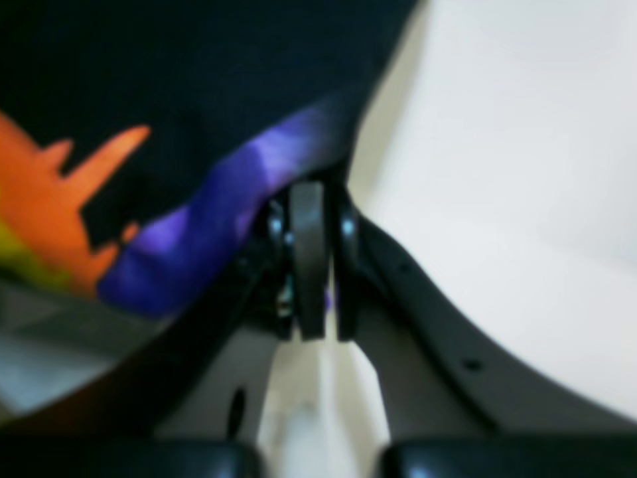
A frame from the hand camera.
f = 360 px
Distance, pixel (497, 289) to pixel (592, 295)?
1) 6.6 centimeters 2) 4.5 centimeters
2
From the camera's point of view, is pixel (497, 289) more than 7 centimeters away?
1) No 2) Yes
2
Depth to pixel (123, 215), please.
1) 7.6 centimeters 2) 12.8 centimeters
2
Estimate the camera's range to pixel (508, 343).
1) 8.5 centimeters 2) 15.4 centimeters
2
